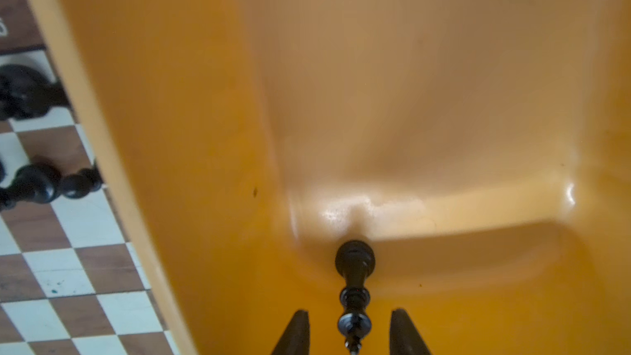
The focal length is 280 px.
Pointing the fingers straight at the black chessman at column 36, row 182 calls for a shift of 12.3 centimetres to the left and 3.3 centimetres up.
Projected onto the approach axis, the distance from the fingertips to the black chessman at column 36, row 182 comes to 3.5 centimetres.
